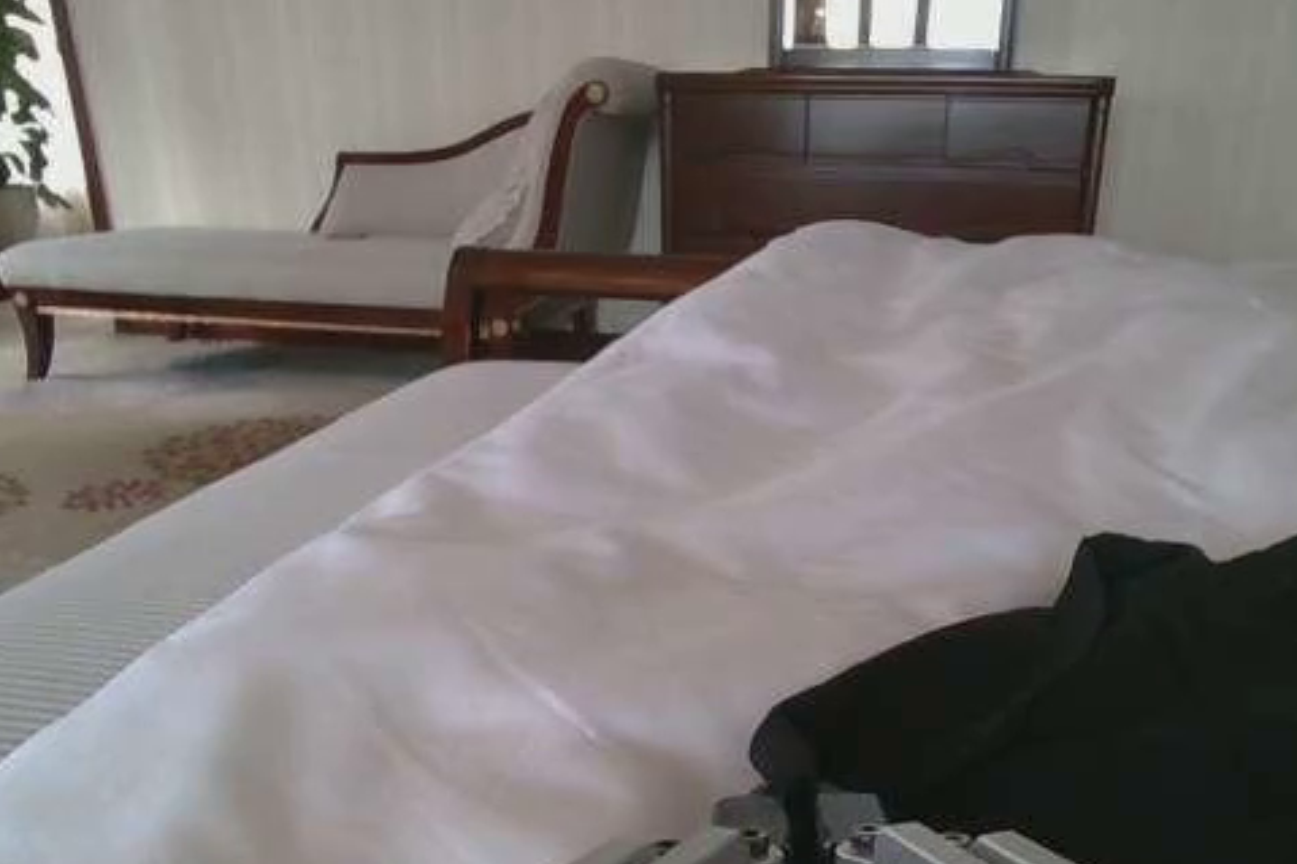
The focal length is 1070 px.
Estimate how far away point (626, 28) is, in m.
3.212
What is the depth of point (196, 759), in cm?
20.5
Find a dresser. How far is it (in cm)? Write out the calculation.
Pixel: (973, 155)
Edges: (664, 165), (1100, 150)
Apparent size = sqrt((1100 - 664)^2 + (165 - 150)^2) = 436 px
True size: about 113.4 cm
Distance = focal length * true size / apparent size = 1070 * 113.4 / 436 = 278.3 cm
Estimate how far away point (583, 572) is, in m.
0.317
